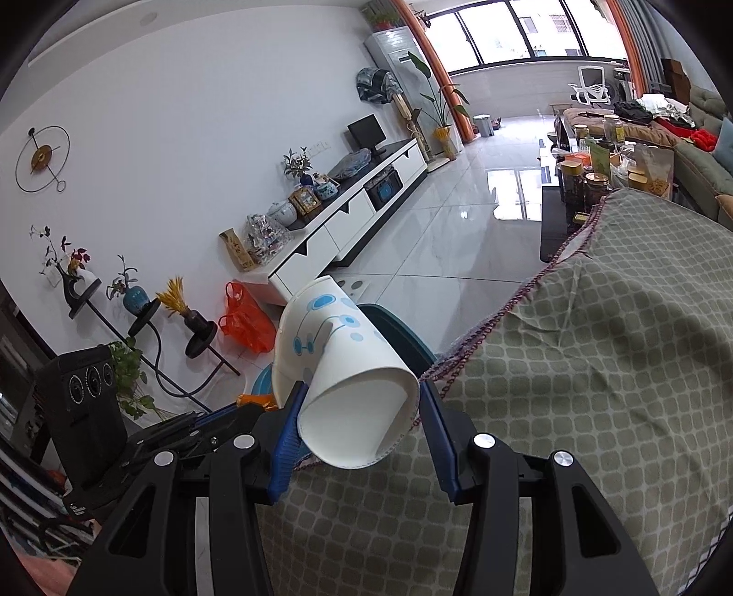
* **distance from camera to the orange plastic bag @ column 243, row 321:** 1.34 metres
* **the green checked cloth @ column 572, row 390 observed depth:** 0.10 metres
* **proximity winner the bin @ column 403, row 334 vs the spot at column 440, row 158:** the bin @ column 403, row 334
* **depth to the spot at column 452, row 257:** 1.35 metres
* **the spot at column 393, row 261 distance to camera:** 1.56 metres
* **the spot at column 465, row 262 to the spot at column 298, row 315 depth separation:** 1.15 metres
